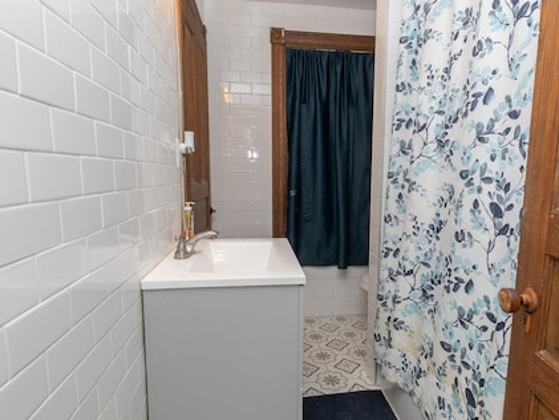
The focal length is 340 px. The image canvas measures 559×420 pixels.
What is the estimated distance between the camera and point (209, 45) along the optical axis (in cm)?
256

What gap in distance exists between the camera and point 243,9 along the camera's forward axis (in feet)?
8.39

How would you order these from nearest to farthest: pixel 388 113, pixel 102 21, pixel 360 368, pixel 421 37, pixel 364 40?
1. pixel 102 21
2. pixel 421 37
3. pixel 388 113
4. pixel 360 368
5. pixel 364 40

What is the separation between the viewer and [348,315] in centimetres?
284

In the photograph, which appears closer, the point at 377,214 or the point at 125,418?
the point at 125,418

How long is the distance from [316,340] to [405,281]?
1.18 meters

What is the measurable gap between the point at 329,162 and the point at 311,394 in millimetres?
1669

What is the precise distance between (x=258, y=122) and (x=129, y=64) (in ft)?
5.56

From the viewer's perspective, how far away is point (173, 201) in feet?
4.93

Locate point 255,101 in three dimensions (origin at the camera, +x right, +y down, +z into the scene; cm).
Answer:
(-17, -82, 264)

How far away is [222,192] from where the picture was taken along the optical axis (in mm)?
2699

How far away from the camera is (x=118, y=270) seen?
0.93 meters

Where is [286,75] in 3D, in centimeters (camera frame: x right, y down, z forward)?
(6, -103, 262)

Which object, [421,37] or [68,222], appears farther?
[421,37]

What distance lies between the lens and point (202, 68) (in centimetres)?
227

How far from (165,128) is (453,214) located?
1.12 meters

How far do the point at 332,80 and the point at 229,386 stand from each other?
227cm

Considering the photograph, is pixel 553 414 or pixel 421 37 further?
pixel 421 37

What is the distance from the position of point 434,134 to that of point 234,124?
5.52 feet

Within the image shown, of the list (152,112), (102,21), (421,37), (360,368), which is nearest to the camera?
(102,21)

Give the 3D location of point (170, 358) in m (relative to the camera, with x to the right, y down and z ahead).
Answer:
(-0.35, 0.49, 1.15)

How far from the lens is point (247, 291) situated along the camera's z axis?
1.12 m

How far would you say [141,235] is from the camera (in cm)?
111
